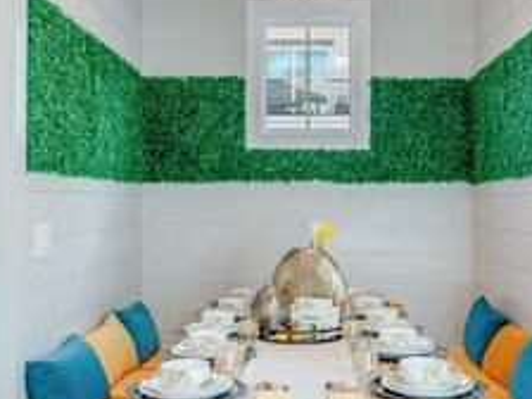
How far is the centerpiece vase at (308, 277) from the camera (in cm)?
298.4
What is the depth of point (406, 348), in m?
2.37
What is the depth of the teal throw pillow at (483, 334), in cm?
352.0
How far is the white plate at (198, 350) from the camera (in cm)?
238.2
